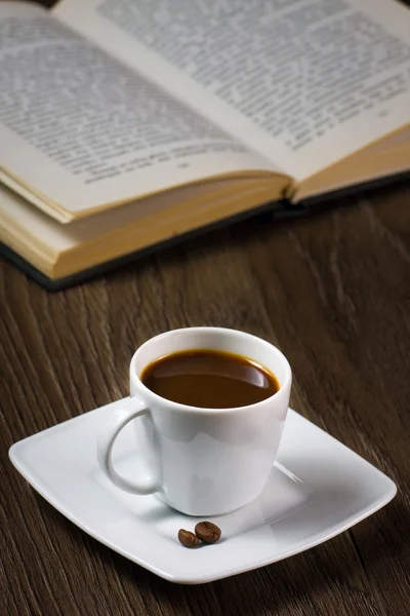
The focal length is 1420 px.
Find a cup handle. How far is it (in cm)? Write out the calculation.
Position in the image: (110, 439)
Edges: (124, 400), (131, 493)
Apparent size = √((131 - 124)² + (493 - 400)²) = 93 px
Physical size ≈ 3.7 cm
Distance = focal length × physical size / apparent size = 1420 × 3.7 / 93 = 56.5 cm
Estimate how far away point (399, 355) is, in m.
0.726
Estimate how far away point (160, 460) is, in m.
0.577
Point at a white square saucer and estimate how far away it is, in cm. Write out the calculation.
Position in the image: (249, 533)
Edges: (25, 477), (391, 499)
Apparent size = √((391 - 25)² + (499 - 477)²) = 367 px
Physical size ≈ 15.1 cm
Distance = focal length × physical size / apparent size = 1420 × 15.1 / 367 = 58.4 cm
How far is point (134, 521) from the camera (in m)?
0.574
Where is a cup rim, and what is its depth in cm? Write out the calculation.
Position in the image: (205, 409)
Edges: (131, 372), (291, 374)
Apparent size = √((291 - 131)² + (374 - 372)²) = 160 px
Physical size ≈ 6.2 cm
Distance = focal length × physical size / apparent size = 1420 × 6.2 / 160 = 55.0 cm
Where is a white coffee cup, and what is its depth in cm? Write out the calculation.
Position in the image: (201, 434)
Edges: (166, 502), (250, 336)
Apparent size = √((250 - 166)² + (502 - 336)²) = 186 px
Physical size ≈ 7.5 cm
Distance = focal length × physical size / apparent size = 1420 × 7.5 / 186 = 57.3 cm
